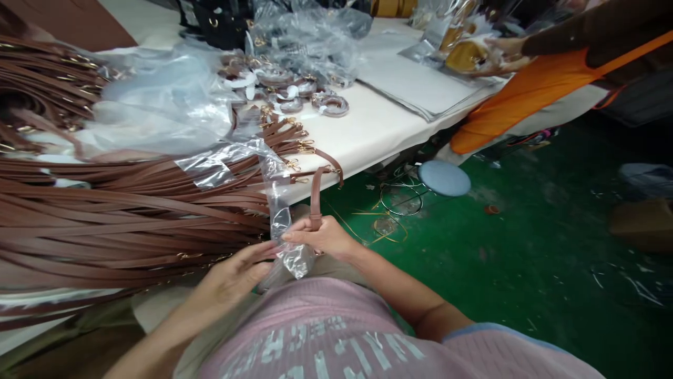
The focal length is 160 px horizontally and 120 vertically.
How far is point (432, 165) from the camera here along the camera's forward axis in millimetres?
890

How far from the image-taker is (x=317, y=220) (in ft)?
0.88

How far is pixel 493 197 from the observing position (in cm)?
156.6

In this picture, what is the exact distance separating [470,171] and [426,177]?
1.16 metres

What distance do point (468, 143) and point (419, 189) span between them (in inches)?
22.80

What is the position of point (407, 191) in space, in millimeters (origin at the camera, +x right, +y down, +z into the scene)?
(559, 37, 1312)

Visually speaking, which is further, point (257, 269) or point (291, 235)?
point (291, 235)

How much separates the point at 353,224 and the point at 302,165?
0.85 meters

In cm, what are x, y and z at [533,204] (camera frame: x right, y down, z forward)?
(203.3, 23.1, 169.4)

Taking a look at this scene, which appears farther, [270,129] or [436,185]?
[436,185]

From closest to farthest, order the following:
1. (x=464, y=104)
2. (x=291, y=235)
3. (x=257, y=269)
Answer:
(x=257, y=269) → (x=291, y=235) → (x=464, y=104)

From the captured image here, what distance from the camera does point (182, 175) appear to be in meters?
0.26

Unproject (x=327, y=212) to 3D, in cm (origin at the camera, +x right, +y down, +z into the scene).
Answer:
(-6.9, 21.8, 111.6)

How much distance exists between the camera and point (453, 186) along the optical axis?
838 mm

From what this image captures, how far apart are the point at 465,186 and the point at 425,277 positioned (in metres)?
0.78

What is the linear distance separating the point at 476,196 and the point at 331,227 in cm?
175.9

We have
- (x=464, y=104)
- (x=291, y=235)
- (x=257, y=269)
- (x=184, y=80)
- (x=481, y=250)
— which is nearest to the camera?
(x=257, y=269)

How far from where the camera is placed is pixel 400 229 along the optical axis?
113.8cm

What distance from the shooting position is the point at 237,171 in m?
0.29

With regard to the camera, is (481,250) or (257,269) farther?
(481,250)

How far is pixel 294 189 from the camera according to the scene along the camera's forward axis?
0.38 metres

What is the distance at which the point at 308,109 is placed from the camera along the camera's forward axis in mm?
494

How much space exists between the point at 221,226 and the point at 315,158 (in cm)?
26.9
